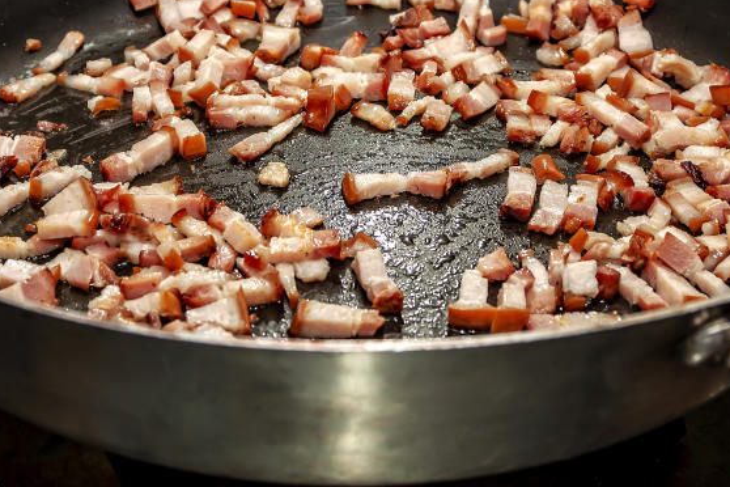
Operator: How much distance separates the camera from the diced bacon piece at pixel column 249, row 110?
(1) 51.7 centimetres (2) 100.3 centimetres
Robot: 1
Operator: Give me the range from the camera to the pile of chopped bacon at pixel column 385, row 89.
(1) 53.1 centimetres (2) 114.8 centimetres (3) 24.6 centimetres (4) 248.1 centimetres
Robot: 1
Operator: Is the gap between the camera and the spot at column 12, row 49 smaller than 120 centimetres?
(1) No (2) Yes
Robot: 2
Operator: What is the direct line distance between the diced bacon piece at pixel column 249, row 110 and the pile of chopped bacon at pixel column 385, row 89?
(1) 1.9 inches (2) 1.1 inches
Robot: 1
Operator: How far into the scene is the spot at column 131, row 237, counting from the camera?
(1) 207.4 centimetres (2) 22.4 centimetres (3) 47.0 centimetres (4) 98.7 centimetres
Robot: 3
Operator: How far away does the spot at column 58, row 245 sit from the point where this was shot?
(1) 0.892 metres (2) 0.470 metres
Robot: 2
